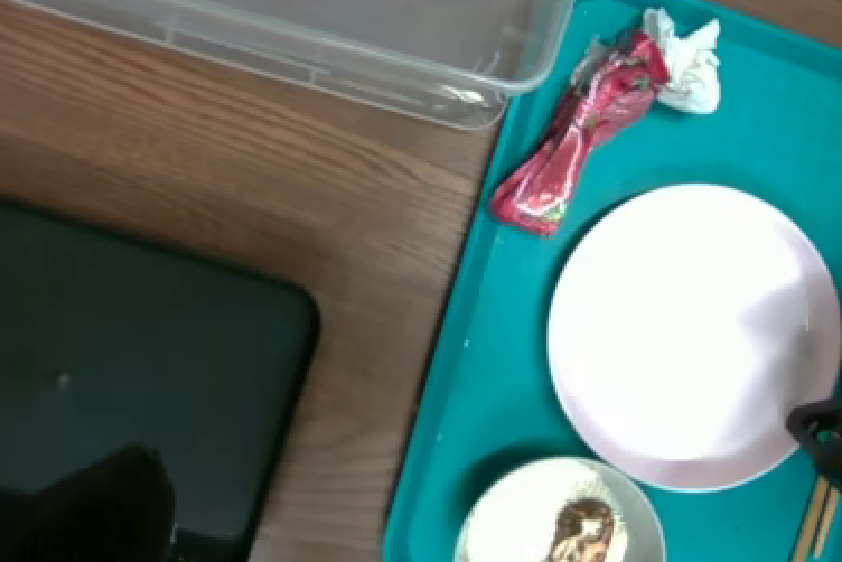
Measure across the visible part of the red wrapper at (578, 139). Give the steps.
Real span ≈ 13.2 cm
Edges: (514, 224), (652, 43)
Span in pixels = √((652 − 514)² + (224 − 43)²) = 228 px
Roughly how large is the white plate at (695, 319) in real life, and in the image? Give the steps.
Real span ≈ 19.2 cm
Edges: (695, 184), (695, 489)
Span in pixels = 489 − 184 = 305 px
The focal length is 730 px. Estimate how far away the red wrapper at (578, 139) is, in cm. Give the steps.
Depth = focal length × real span ÷ span in pixels = 730 × 13.2 ÷ 228 = 42.3 cm
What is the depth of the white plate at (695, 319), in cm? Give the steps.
Depth = focal length × real span ÷ span in pixels = 730 × 19.2 ÷ 305 = 46.0 cm
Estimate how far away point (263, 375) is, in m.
0.425
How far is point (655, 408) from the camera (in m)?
0.460
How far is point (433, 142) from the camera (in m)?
0.450
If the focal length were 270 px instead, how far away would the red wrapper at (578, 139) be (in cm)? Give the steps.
Depth = focal length × real span ÷ span in pixels = 270 × 13.2 ÷ 228 = 15.6 cm
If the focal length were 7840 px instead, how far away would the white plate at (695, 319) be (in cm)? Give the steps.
Depth = focal length × real span ÷ span in pixels = 7840 × 19.2 ÷ 305 = 493.5 cm
